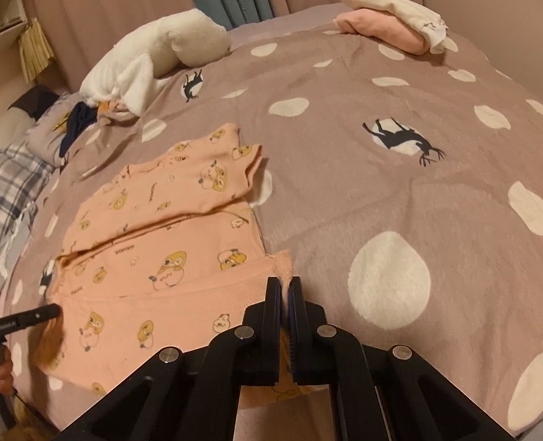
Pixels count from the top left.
Query: From where this photo was taken, how far away is the white plush pillow at column 157, row 57?
Result: 49.9 cm
Query: How long would a straight line from the white plush pillow at column 157, row 57 to the garment at column 157, row 235 be?
Result: 54.6 cm
Query: What depth does the camera see the spot at column 123, row 375 at?
Result: 14.1 cm
Query: How far back from the lens is the spot at column 174, row 268?
Result: 21.9 cm
